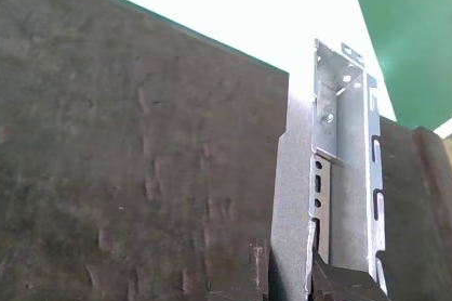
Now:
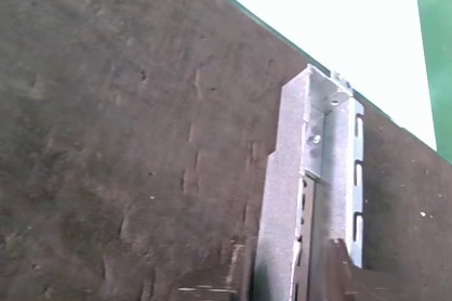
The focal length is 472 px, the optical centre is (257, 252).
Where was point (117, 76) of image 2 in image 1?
[66, 108]
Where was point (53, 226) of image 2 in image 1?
[36, 249]
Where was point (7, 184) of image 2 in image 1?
out of view
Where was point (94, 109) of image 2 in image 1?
[52, 142]
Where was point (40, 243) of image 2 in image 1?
[28, 265]
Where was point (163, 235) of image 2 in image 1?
[136, 239]
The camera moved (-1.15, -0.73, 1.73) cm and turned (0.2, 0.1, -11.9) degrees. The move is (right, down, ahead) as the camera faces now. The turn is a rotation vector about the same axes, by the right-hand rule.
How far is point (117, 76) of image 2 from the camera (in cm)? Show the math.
In image 1: (66, 108)
Lens distortion: small
Corrected for the turn = (66, 108) rotated by (-0.2, -0.1, 11.9) degrees = (99, 73)
Disparity in x = 99 − 117 = -18 px
Pixels from centre = 99 − 257 = -158 px
Depth = (focal length × move right − pixels from centre × move ahead) / disparity = (472 × (-1.15) − (-158) × 1.73) / (-18) = (-542.8 − (-273.34)) / (-18) = -269.46 / (-18) = 15.0 cm
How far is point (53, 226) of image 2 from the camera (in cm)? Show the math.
In image 1: (36, 249)
Lens distortion: small
Corrected for the turn = (36, 249) rotated by (-0.2, -0.1, 11.9) degrees = (40, 205)
Disparity in y = 205 − 226 = -21 px
Pixels from centre = 205 − 252 = -47 px
Depth = (focal length × move down − pixels from centre × move ahead) / disparity = (472 × (-0.73) − (-47) × 1.73) / (-21) = (-344.56 − (-81.31)) / (-21) = -263.25 / (-21) = 12.5 cm
